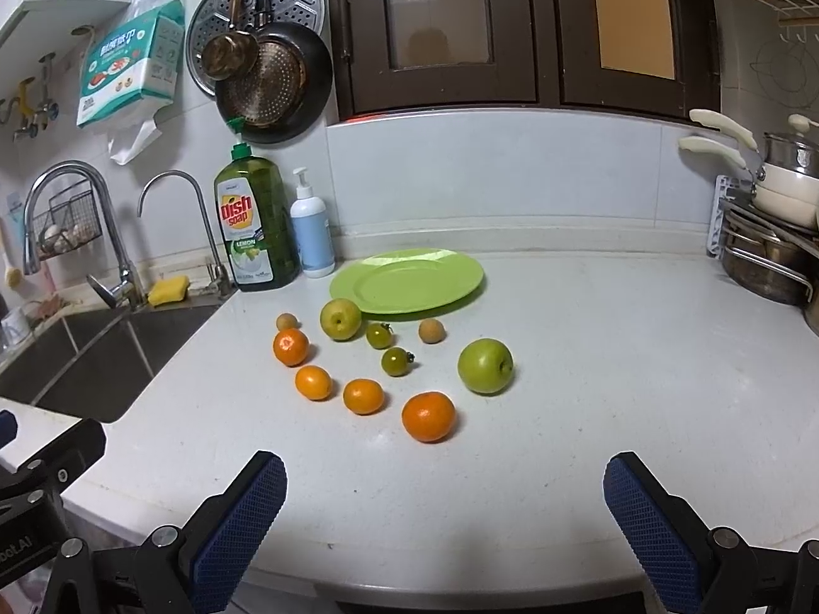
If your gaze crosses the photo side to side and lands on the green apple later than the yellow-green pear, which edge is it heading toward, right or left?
right
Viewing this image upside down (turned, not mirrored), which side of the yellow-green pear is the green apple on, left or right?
left
